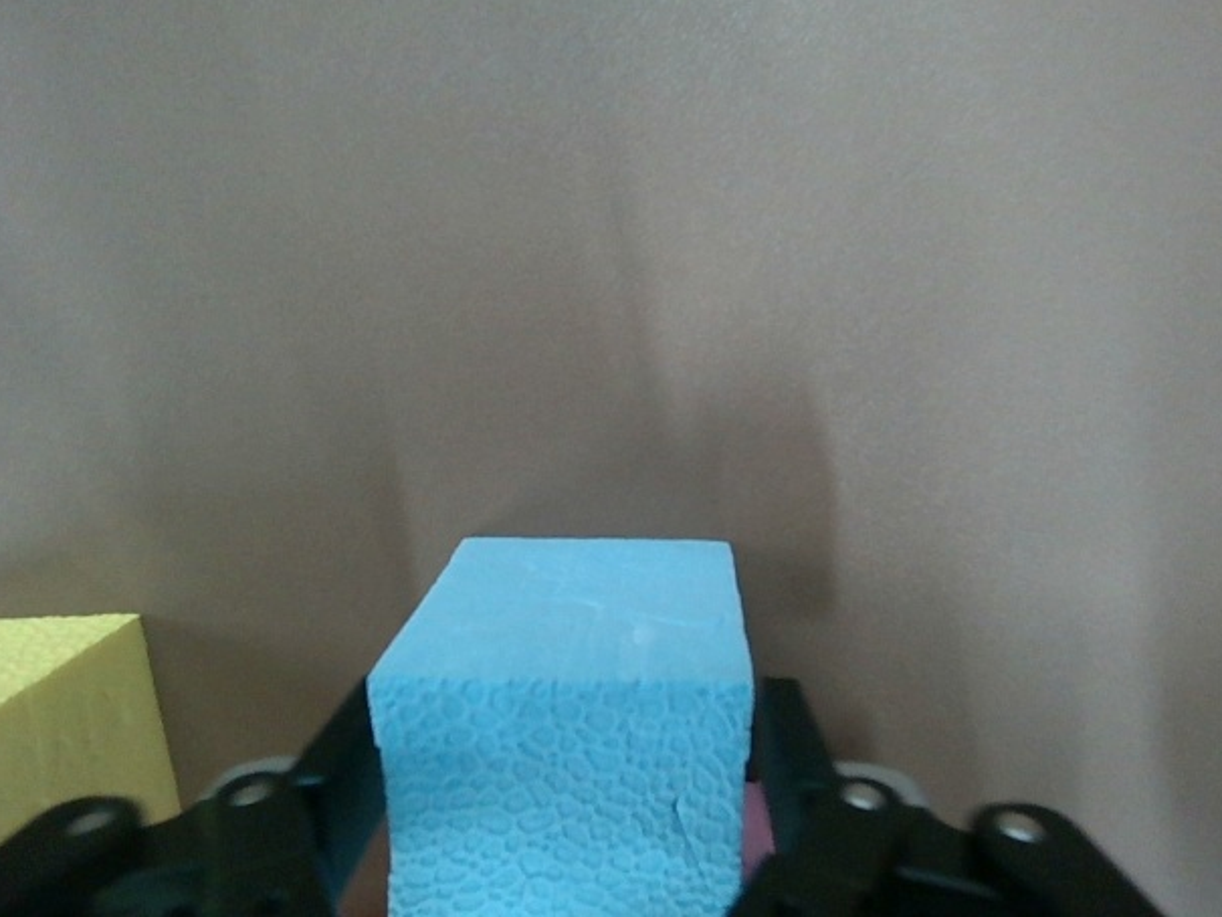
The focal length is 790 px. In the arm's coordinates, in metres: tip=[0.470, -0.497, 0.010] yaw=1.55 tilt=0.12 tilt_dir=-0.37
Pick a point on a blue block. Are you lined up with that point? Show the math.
Blue block: pixel (562, 736)
Spot straight below the gripper: (579, 736)
Offset right in the picture ≈ 0.003 m
Offset up in the picture ≈ 0.028 m
Picture right, in the arm's axes = (cos(yaw), sin(yaw)) = (cos(1.55), sin(1.55)) = (0.021, 1.000)
Picture up, in the arm's axes = (-sin(yaw), cos(yaw)) = (-1.000, 0.021)
Move = offset right * picture right + offset up * picture up = 0.003 * (0.021, 1.000) + 0.028 * (-1.000, 0.021) = (-0.028, 0.004) m
New position = tip + move = (0.470, -0.497) + (-0.028, 0.004) = (0.442, -0.493) m
Length of the move = sqrt((-0.028)^2 + 0.004^2) = 0.028 m
Lined up (within 0.02 m)? 0.028 >= 0.02, so no
